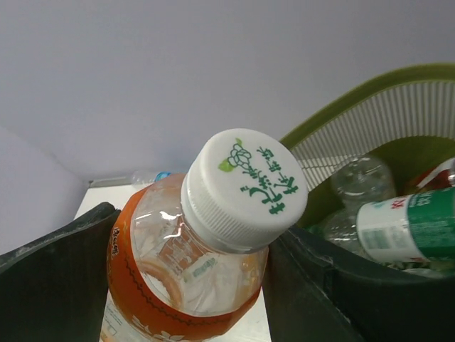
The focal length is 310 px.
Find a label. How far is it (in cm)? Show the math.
Pixel: (408, 231)
Endpoints: (409, 196), (419, 261)
Span in pixels = sqrt((419 - 409)^2 + (261 - 196)^2) = 66 px
Actual span: about 5.9 cm
Depth = focal length * actual span / span in pixels = 310 * 5.9 / 66 = 27.7 cm
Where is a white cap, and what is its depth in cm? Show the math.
Pixel: (245, 184)
Endpoints: (202, 149), (281, 233)
Span in pixels = sqrt((281 - 202)^2 + (233 - 149)^2) = 115 px
Actual span: about 3.0 cm
Depth = focal length * actual span / span in pixels = 310 * 3.0 / 115 = 8.1 cm
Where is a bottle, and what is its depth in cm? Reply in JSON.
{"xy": [362, 178], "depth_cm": 37.5}
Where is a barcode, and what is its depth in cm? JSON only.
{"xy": [375, 236], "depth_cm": 29.9}
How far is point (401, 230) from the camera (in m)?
0.277
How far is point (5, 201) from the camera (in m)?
0.896
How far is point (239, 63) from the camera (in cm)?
52.9
